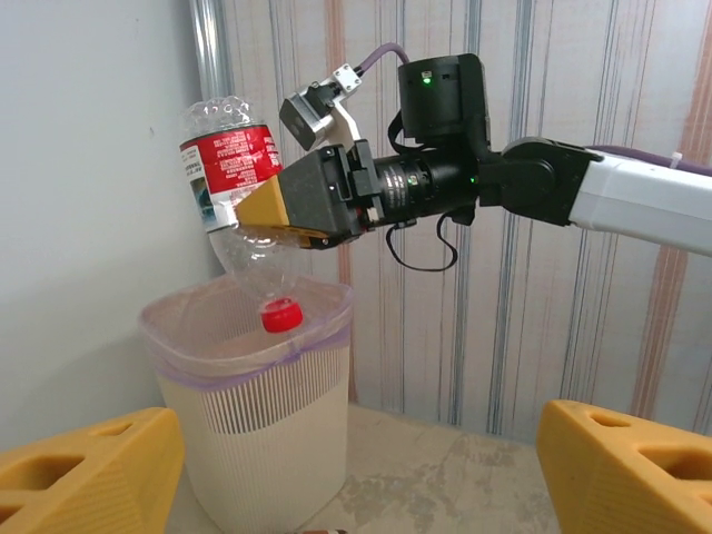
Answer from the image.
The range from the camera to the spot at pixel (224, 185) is 302 millimeters.
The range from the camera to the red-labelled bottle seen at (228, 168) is 302 millimeters.
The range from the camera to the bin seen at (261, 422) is 498 millimeters.
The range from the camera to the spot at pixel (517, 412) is 791 millimeters.
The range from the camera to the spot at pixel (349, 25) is 704 millimeters.
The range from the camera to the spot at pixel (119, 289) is 763 millimeters.
